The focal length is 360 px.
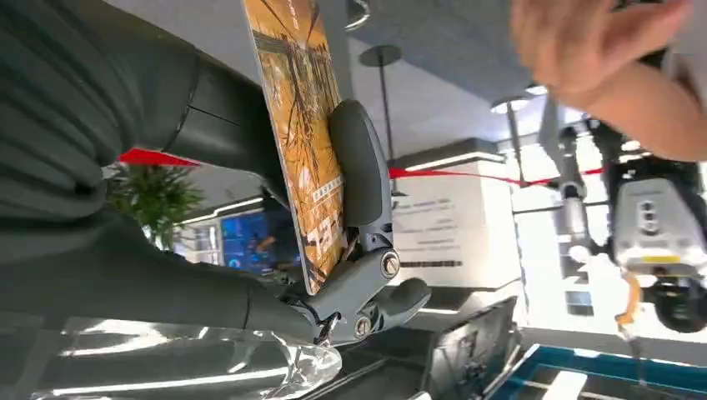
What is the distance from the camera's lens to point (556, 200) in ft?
19.950

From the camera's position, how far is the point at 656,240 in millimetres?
1410

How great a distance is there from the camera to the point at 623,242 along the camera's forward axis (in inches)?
58.92

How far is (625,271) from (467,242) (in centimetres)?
447.9

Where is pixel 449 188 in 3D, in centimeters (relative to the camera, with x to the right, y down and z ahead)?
(161.6, -23.3, 608.2)

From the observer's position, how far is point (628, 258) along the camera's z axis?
1485mm

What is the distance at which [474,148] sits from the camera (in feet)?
19.028

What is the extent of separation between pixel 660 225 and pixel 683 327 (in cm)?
49.9

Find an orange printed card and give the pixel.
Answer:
(303,125)

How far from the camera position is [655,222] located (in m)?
1.418

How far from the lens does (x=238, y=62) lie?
2.378m

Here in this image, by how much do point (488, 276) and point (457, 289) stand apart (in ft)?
1.958

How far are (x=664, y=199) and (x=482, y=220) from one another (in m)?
4.474

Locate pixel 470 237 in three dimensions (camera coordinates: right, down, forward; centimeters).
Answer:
(191.3, 56.6, 590.8)

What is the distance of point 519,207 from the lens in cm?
644.0
